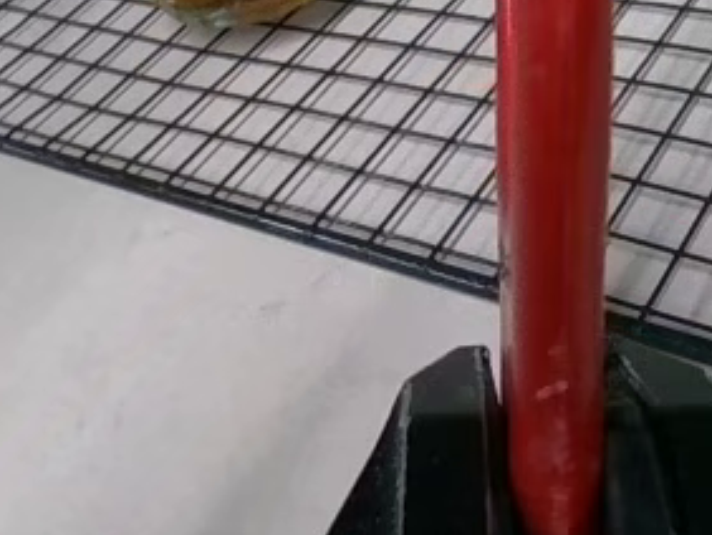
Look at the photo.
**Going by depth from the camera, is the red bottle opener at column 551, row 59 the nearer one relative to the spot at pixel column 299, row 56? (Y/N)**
Y

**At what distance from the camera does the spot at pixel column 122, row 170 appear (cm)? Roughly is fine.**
22

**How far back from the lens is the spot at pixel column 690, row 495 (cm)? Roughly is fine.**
6

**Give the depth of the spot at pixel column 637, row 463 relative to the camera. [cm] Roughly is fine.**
7

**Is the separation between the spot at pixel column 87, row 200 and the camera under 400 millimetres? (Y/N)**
Y

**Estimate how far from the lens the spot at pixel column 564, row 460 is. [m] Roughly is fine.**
0.07

